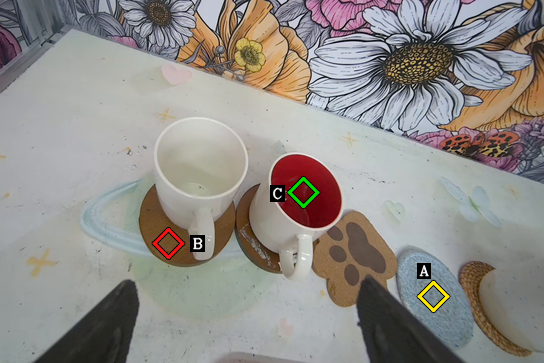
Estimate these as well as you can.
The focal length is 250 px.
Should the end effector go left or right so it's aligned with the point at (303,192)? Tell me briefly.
For the point at (303,192), it's right.

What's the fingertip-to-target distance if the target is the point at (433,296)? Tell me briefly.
356 millimetres away.

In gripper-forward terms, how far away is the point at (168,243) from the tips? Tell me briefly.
Around 139 millimetres forward.

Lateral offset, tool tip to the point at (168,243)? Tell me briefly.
Roughly 85 millimetres to the left for the point at (168,243).

